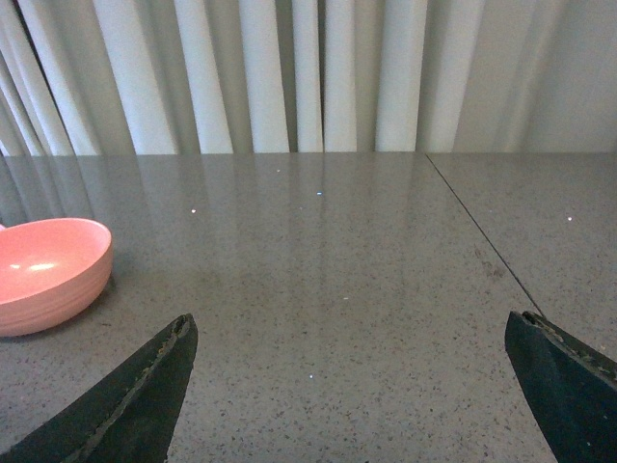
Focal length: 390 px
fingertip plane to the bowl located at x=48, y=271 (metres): 0.24
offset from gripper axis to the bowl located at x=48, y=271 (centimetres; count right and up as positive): [-27, -16]
